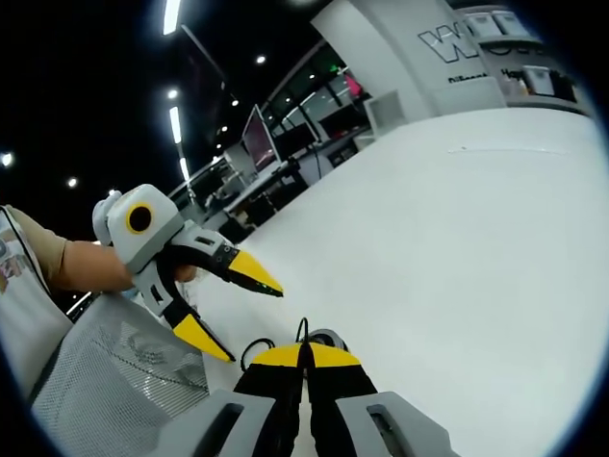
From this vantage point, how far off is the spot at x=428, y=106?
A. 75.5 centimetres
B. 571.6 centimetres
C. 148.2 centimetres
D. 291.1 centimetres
C. 148.2 centimetres
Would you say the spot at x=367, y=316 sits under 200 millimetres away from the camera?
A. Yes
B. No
A. Yes
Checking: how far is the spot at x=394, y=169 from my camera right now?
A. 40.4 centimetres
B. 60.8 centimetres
A. 40.4 centimetres
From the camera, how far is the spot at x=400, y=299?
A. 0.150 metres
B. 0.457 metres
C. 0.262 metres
A. 0.150 metres
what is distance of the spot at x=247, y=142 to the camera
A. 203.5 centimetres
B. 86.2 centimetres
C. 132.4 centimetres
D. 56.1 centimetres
B. 86.2 centimetres
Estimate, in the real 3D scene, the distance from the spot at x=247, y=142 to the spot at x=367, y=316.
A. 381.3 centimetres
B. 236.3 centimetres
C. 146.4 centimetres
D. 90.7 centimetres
D. 90.7 centimetres
